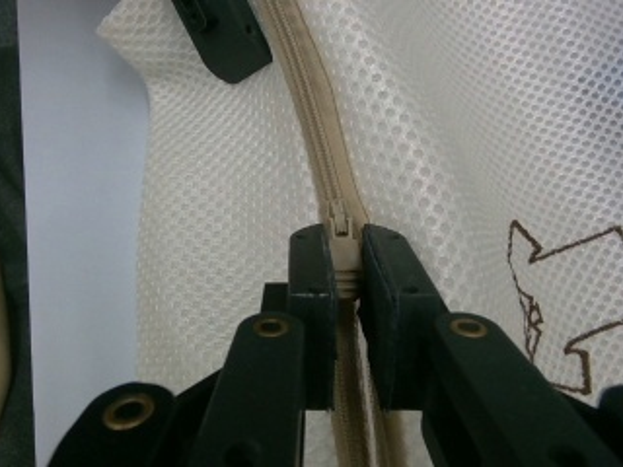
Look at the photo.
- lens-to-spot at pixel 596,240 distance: 16.3 centimeters
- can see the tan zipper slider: 1
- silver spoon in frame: 0
